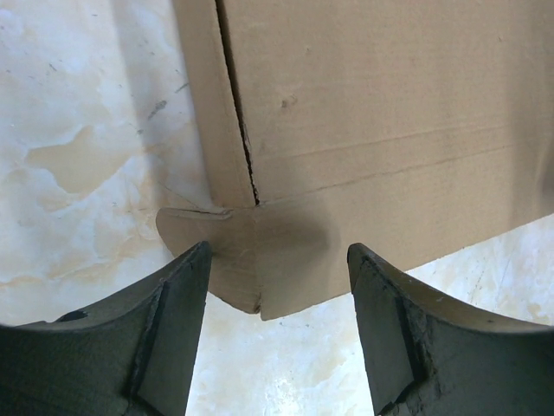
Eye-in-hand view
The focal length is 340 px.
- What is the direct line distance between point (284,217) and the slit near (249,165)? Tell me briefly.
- About 2.6 centimeters, straight-line.
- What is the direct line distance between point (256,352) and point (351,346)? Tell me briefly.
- About 7.7 centimeters, straight-line.
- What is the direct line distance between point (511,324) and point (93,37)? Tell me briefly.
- About 19.4 centimeters, straight-line.
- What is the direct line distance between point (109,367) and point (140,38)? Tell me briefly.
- About 16.1 centimeters, straight-line.
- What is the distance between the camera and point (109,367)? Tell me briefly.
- Looks like 6.3 centimeters.
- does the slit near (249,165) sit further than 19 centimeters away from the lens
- no
